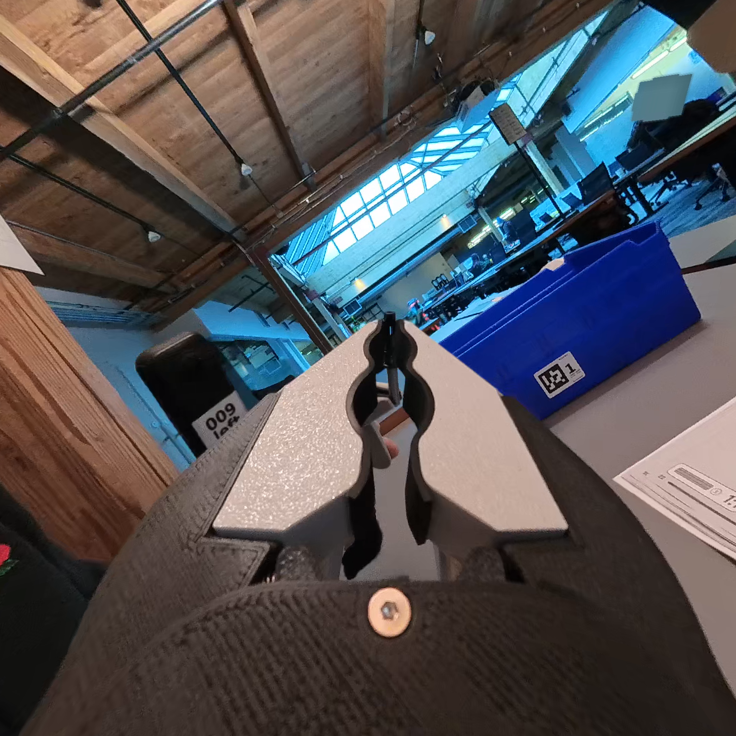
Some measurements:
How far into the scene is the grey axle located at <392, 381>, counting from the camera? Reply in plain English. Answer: It's roughly 0.16 metres from the lens.
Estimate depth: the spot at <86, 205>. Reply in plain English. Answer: 3.46 metres from the camera.
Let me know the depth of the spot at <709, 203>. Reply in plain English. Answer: The spot at <709, 203> sits about 3.50 metres away.
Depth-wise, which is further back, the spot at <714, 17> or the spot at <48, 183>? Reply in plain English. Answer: The spot at <48, 183>, by depth.
